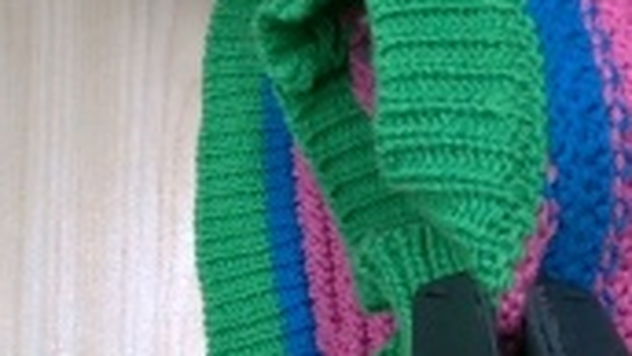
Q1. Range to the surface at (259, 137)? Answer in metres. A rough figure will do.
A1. 0.19 m.

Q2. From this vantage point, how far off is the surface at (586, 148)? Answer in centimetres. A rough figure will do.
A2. 10 cm.

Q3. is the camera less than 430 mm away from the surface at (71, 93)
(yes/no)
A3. Yes.

